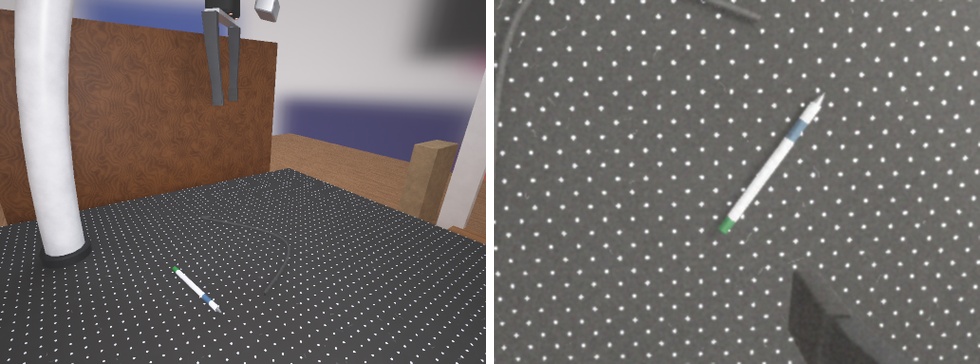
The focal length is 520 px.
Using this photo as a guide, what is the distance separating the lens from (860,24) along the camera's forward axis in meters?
0.44

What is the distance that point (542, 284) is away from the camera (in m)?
0.43

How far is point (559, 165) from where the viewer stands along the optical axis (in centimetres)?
41.6

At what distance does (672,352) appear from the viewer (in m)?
0.47

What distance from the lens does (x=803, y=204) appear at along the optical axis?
46.4 centimetres

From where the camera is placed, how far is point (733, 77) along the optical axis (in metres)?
0.43

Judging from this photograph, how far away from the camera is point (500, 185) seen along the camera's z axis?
41.0 centimetres
